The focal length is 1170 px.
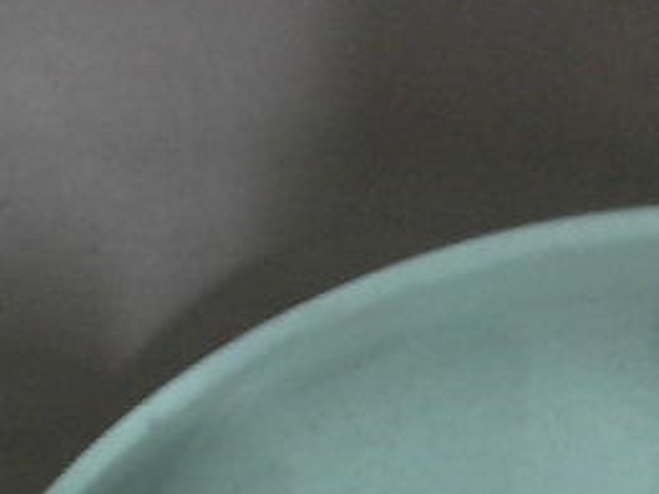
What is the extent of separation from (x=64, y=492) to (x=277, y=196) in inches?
1.87

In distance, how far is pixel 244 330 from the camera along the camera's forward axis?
15.9cm

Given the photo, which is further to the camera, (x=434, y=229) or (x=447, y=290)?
(x=434, y=229)

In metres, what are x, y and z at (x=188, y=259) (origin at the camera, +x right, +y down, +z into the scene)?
(-0.019, 0.002, 0.156)

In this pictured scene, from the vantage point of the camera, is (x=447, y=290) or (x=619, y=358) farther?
(x=619, y=358)

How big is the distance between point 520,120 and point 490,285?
26mm

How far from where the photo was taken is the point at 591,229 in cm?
13.3

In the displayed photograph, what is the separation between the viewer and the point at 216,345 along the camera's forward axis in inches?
6.26

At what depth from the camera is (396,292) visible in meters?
0.133

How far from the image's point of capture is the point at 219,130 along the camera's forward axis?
0.152 m

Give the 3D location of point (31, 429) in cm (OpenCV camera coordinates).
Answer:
(-4.2, 2.5, 15.9)

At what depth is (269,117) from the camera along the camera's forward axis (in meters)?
0.152

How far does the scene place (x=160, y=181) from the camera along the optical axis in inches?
6.02

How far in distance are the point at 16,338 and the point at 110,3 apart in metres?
0.046

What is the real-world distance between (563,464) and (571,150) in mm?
43

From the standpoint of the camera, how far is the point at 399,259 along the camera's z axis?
0.158m

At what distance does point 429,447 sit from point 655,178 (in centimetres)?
4.5

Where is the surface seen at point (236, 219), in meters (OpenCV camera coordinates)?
(-0.012, -0.004, 0.155)

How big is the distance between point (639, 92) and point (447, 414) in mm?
47

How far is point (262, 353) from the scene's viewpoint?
0.134 m
